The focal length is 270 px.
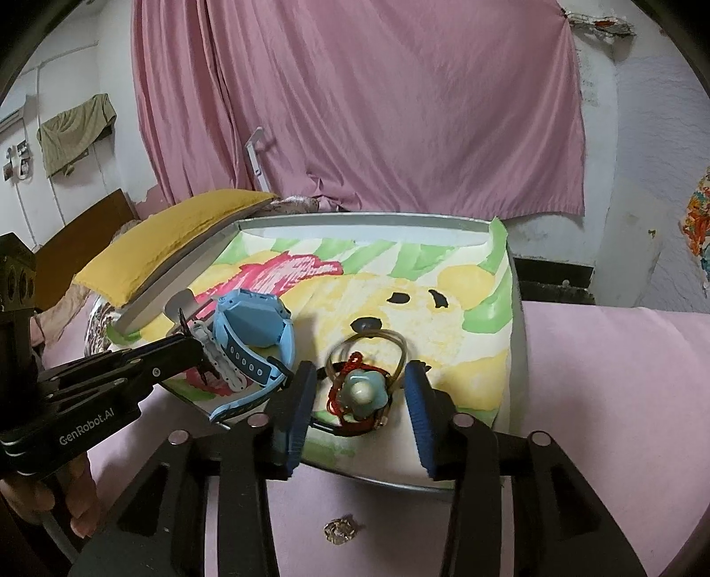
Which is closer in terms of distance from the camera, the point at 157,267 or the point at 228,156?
the point at 157,267

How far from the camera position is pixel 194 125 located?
1.125 meters

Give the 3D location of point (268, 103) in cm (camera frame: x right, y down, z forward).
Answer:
(-42.8, -94.6, 101.4)

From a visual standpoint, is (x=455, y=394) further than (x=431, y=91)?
No

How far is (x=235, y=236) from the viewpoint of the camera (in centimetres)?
35.7

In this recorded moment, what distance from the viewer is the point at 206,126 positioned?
1.095 metres

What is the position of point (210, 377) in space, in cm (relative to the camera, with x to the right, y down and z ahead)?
(-10.4, 5.5, 16.8)

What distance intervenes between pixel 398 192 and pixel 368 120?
0.360 meters

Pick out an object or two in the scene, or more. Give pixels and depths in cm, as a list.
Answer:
- small metal ornament (339, 530): 9.4 cm
- blue charm (362, 391): 12.9 cm
- watch (252, 333): 17.1 cm

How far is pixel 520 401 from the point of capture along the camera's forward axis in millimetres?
104

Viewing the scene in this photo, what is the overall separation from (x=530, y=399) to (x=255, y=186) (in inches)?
57.70

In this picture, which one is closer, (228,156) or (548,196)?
(548,196)

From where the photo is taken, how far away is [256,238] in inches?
13.93

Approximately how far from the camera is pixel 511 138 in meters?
0.822

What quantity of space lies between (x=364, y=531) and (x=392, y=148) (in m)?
1.218

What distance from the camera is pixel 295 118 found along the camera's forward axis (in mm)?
1030

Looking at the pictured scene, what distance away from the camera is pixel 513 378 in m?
0.122

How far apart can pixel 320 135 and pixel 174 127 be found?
3.328 ft
